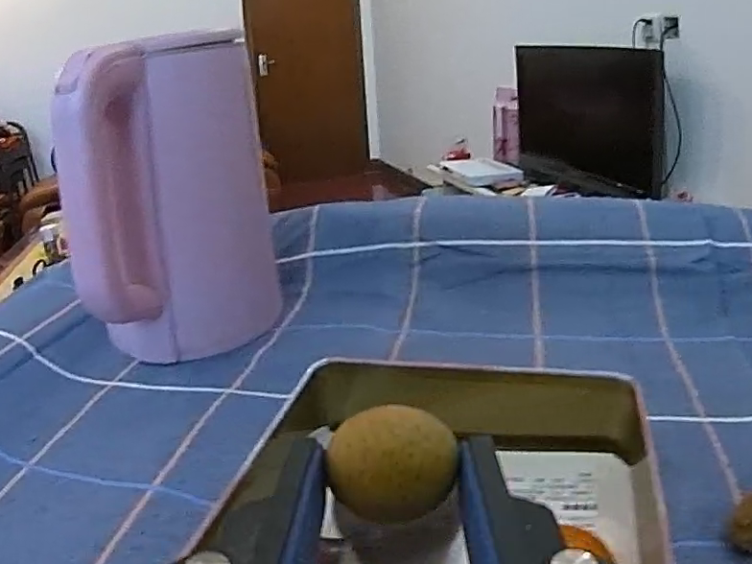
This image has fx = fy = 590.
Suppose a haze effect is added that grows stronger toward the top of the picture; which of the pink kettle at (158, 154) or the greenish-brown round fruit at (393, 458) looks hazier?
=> The pink kettle
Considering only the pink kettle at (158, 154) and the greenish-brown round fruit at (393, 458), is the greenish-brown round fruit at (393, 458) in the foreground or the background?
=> The foreground
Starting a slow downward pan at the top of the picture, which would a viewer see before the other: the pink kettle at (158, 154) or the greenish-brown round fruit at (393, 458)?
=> The pink kettle
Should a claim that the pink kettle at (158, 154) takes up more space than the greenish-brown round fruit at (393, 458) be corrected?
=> No
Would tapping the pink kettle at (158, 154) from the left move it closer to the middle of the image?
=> Yes
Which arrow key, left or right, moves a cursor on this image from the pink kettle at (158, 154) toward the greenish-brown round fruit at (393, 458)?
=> Right
